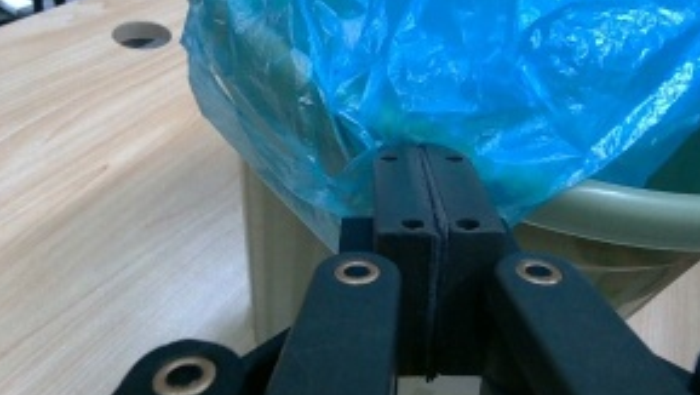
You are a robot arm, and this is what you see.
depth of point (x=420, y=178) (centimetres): 9.7
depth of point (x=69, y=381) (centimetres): 25.5
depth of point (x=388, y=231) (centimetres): 8.1
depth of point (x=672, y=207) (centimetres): 10.6
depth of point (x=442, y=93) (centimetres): 12.2
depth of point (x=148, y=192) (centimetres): 34.5
